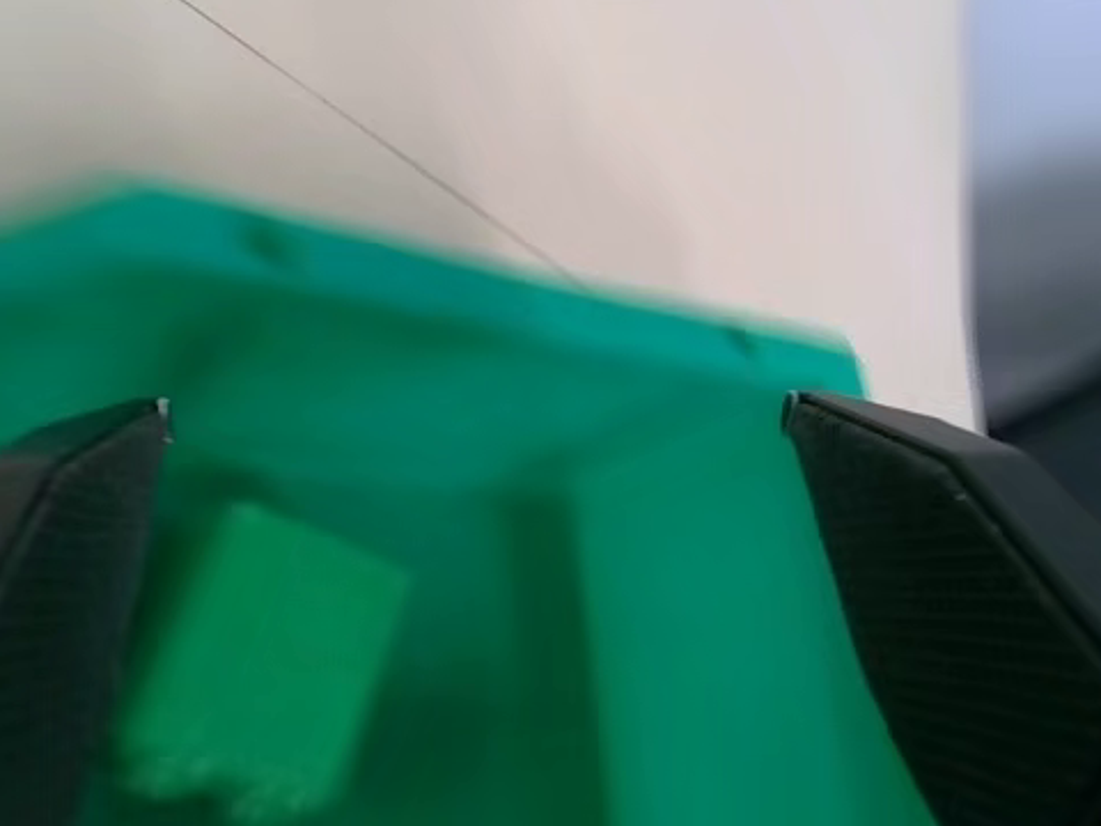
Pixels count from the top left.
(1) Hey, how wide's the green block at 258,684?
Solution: 42 mm
